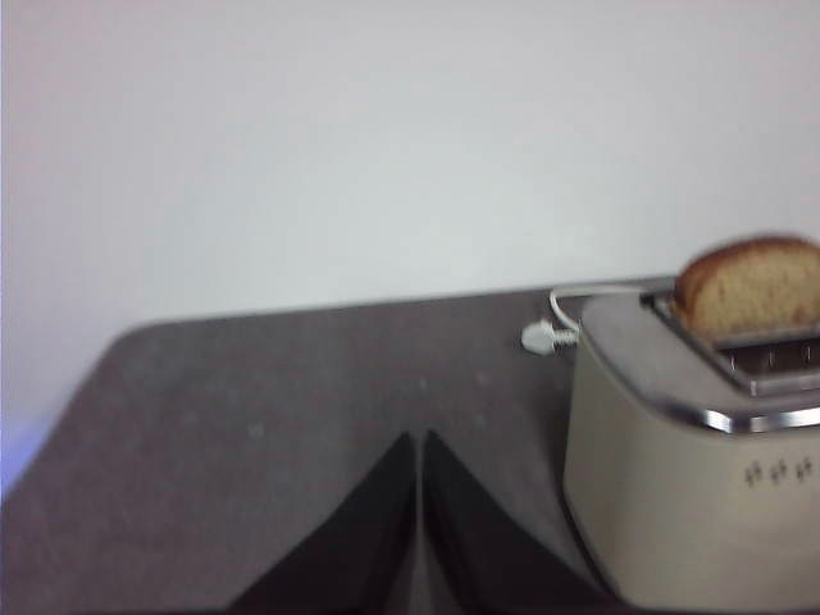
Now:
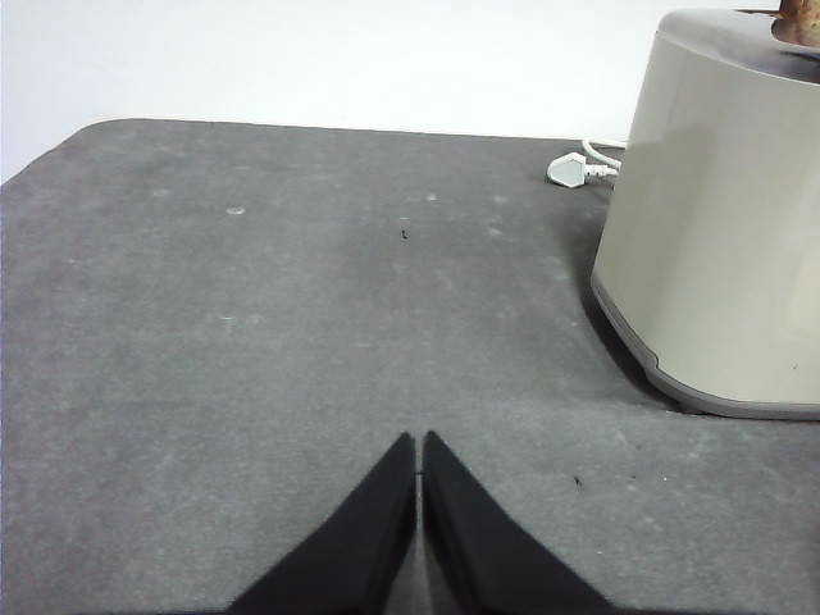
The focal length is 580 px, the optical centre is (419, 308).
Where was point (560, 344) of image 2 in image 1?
hidden
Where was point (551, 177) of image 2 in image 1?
[525, 345]
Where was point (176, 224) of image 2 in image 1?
[207, 456]
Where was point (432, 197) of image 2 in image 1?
[424, 385]
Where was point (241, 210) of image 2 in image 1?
[261, 428]
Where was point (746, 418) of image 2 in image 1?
out of view
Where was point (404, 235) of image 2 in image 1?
hidden
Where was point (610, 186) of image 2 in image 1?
[578, 347]
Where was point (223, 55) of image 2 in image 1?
[229, 264]
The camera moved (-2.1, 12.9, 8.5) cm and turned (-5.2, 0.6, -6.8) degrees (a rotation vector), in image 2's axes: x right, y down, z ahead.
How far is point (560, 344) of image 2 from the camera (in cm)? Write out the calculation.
In image 1: hidden, so can't triangulate
Depth ≈ 36.2 cm
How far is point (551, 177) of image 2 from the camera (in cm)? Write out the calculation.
In image 1: (525, 345)
Lens distortion: small
Without the rotation = (525, 345) rotated by (5.2, -0.6, 6.8) degrees = (516, 304)
Parallax in y = 304 − 177 = 127 px
Pixels from centre = 304 − 308 = -4 px
Depth = (focal length × move down − pixels from centre × move ahead) ÷ parallax = (580 × 12.9 − (-4) × 8.5) ÷ 127 = (7482 − (-34)) ÷ 127 = 7516 ÷ 127 = 59.2 cm
